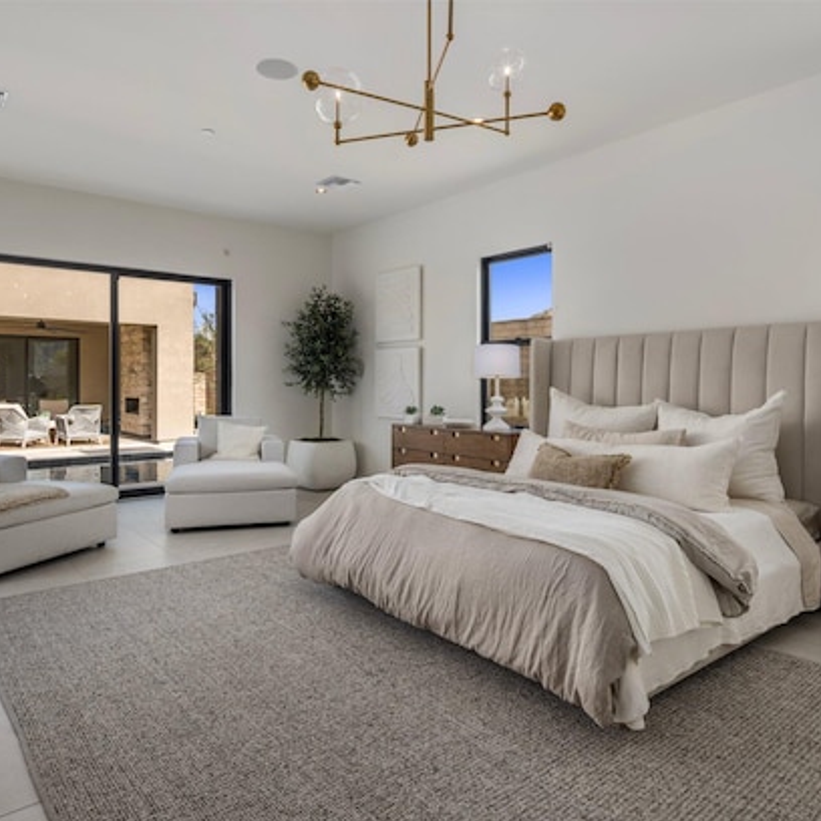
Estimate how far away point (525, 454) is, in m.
4.152
